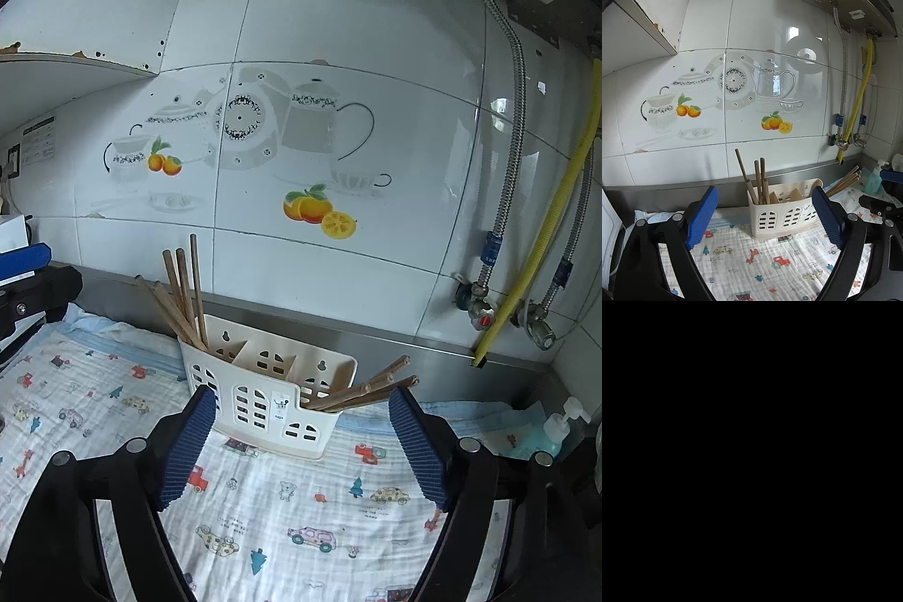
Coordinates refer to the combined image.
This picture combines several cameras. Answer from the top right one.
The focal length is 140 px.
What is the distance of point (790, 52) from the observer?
324mm

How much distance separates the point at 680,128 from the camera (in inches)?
12.97

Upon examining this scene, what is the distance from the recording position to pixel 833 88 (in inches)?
15.85

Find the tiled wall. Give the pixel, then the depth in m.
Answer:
[775,58], 0.323 m

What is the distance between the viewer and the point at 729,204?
1.388 feet

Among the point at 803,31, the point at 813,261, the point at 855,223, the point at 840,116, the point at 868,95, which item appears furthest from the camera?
the point at 868,95

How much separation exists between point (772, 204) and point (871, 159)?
58.6 cm

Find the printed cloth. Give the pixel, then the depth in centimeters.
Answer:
(754, 261), 26.6 centimeters

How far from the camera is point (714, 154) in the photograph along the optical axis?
1.253 ft

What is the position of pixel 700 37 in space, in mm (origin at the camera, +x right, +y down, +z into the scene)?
(-136, -275, 253)

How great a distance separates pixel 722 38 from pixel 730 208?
1.578ft

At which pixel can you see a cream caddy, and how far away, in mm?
(782, 217), 302 mm

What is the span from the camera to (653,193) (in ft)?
1.129

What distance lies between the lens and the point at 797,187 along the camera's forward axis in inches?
13.84

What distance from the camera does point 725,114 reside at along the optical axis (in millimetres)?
351

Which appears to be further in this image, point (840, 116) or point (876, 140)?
point (876, 140)

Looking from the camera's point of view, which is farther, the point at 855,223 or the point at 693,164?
the point at 693,164

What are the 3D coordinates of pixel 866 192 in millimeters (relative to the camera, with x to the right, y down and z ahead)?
(488, 187, 452)

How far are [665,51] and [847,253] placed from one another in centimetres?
39.4

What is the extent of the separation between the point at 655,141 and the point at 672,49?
235mm
